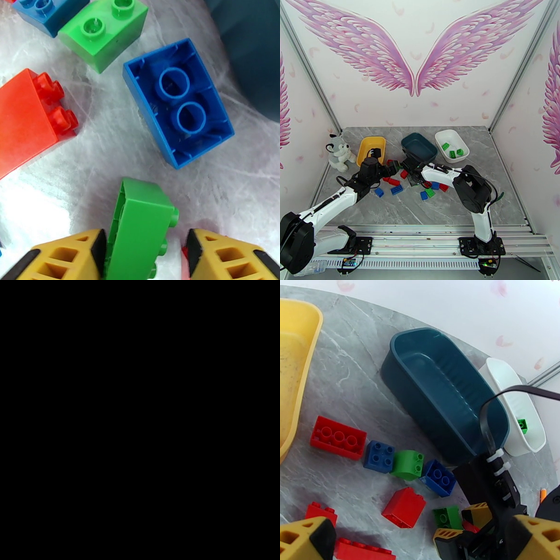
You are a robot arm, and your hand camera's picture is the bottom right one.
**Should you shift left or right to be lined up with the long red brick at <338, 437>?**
left

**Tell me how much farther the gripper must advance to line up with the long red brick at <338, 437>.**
about 13.7 cm

